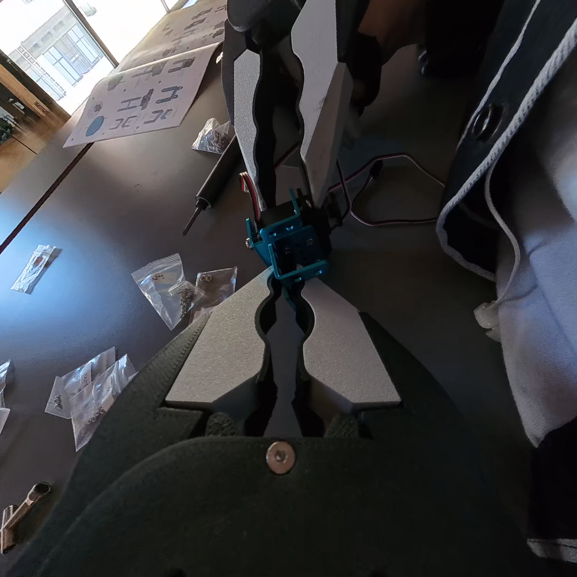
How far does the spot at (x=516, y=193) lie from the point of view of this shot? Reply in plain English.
From the lens, the spot at (x=516, y=193) is about 8.6 cm away.
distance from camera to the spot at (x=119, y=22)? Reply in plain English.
Judging by eye, the spot at (x=119, y=22) is 288.4 cm from the camera.
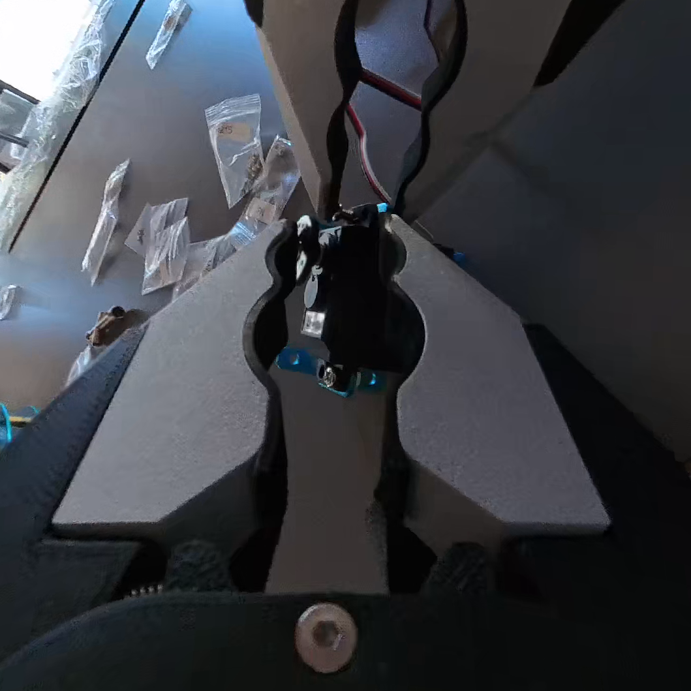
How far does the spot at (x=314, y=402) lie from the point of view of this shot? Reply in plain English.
From the lens, the spot at (x=314, y=402) is about 21.9 cm away.
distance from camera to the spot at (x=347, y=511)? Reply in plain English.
Judging by eye, the spot at (x=347, y=511) is 19.8 cm from the camera.
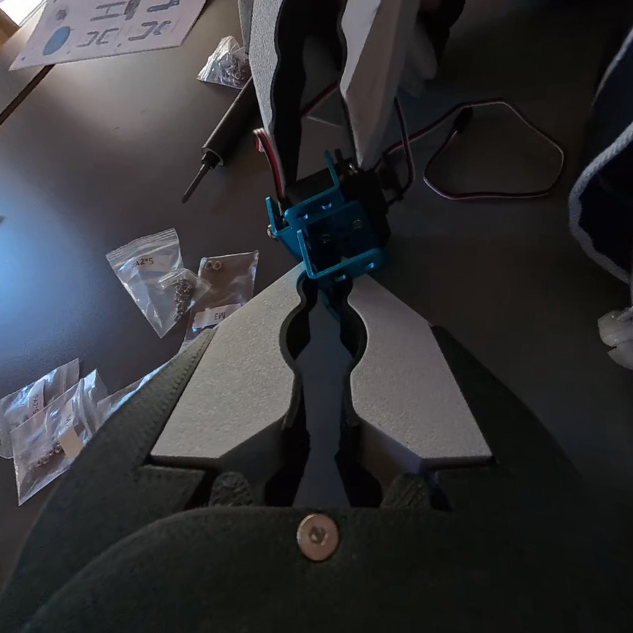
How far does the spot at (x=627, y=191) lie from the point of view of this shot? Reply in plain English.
From the lens, the spot at (x=627, y=191) is about 8.5 cm away.
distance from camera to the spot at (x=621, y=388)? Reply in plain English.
Judging by eye, the spot at (x=621, y=388) is 12.3 cm from the camera.
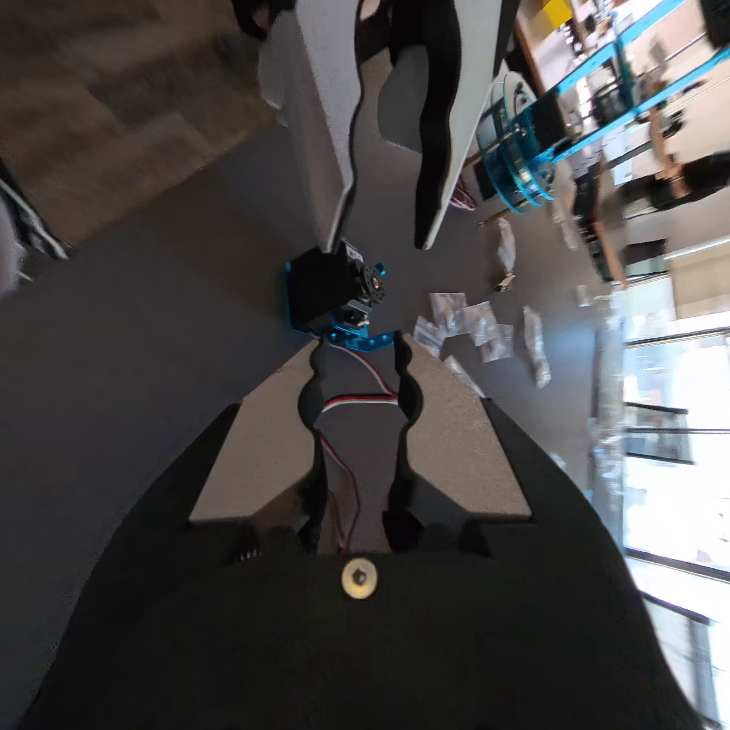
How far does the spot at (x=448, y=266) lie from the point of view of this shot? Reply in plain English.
From the lens, the spot at (x=448, y=266) is about 30.4 cm away.
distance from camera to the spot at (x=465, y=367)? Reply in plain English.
Judging by eye, the spot at (x=465, y=367) is 29.7 cm from the camera.
